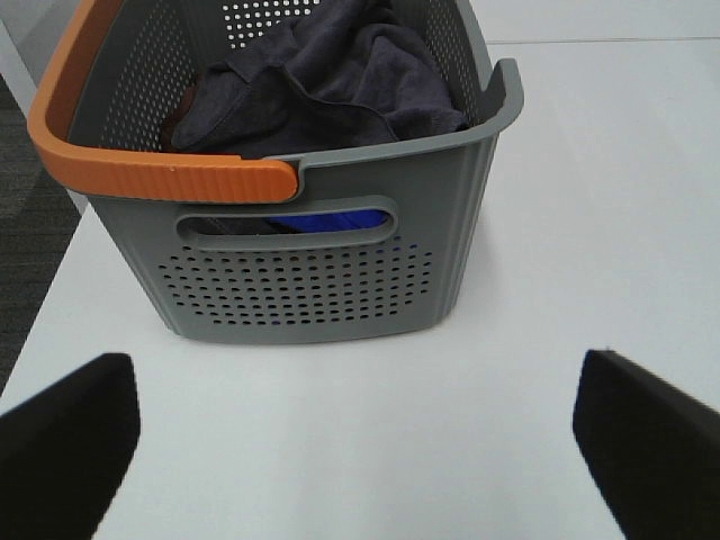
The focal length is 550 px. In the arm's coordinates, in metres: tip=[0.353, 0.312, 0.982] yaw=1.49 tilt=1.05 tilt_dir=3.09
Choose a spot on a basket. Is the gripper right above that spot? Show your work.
Basket: at (326, 281)
Where the gripper would land: below the image
Offset right in the image: about -0.024 m
Offset up in the image: about 0.153 m
Image right, in the arm's axes = (cos(yaw), sin(yaw)) = (cos(1.49), sin(1.49)) = (0.081, 0.997)
Image up, in the arm's axes = (-sin(yaw), cos(yaw)) = (-0.997, 0.081)
Move = offset right * image right + offset up * image up = -0.024 * (0.081, 0.997) + 0.153 * (-0.997, 0.081) = (-0.154, -0.012) m
Goal = tip + move = (0.353, 0.312) + (-0.154, -0.012) = (0.199, 0.300) m
Distance to move = sqrt((-0.154)^2 + (-0.012)^2) = 0.154 m
Lined up (within 0.02 m)? 0.154 >= 0.02, so no
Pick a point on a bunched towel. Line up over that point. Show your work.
Bunched towel: at (338, 78)
Where the gripper would land: below the image
Offset right in the image: about -0.024 m
Offset up in the image: about 0.391 m
Image right, in the arm's axes = (cos(yaw), sin(yaw)) = (cos(1.49), sin(1.49)) = (0.081, 0.997)
Image up, in the arm's axes = (-sin(yaw), cos(yaw)) = (-0.997, 0.081)
Move = offset right * image right + offset up * image up = -0.024 * (0.081, 0.997) + 0.391 * (-0.997, 0.081) = (-0.392, 0.008) m
Goal = tip + move = (0.353, 0.312) + (-0.392, 0.008) = (-0.039, 0.320) m
Distance to move = sqrt((-0.392)^2 + 0.008^2) = 0.392 m
Lined up to begin with (within 0.02 m)? 0.392 >= 0.02, so no
